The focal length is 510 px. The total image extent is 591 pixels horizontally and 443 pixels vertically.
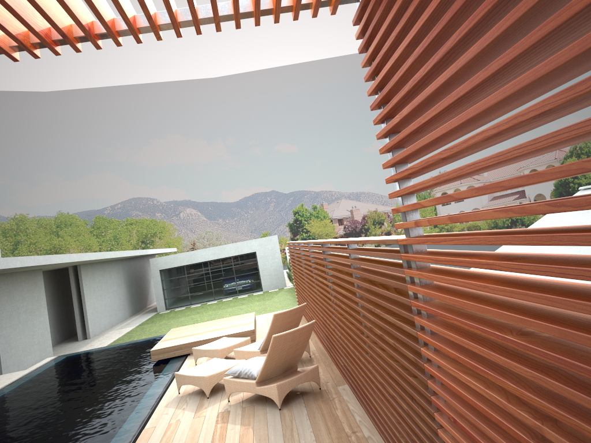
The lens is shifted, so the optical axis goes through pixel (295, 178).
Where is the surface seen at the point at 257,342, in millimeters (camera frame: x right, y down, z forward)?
(-617, 2670, 8318)

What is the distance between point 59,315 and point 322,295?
1795cm

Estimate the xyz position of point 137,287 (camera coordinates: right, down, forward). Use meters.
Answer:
(-9.08, 6.26, 29.32)

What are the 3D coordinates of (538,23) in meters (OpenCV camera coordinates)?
(0.67, -0.43, 1.40)

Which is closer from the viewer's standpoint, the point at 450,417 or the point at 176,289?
the point at 450,417

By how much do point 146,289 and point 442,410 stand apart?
31.1m

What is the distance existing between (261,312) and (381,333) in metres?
15.5

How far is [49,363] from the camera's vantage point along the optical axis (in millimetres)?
12009

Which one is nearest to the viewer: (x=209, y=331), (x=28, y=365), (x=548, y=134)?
(x=548, y=134)

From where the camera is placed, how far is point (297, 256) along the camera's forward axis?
1133 cm

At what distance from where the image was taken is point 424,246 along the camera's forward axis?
273 cm

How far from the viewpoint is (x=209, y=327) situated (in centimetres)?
1125

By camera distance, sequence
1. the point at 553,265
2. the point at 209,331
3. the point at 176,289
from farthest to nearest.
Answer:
1. the point at 176,289
2. the point at 209,331
3. the point at 553,265

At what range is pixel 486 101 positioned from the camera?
157 centimetres

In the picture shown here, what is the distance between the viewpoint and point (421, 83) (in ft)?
7.11

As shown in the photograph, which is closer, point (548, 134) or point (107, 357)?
point (548, 134)

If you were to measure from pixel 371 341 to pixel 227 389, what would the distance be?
2.82 m

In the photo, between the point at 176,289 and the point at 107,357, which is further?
the point at 176,289

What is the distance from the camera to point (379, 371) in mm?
4023

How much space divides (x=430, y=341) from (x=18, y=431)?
6616 mm

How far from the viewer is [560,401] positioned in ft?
5.05

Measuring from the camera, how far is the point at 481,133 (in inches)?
64.6

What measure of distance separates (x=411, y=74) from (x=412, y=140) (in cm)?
39
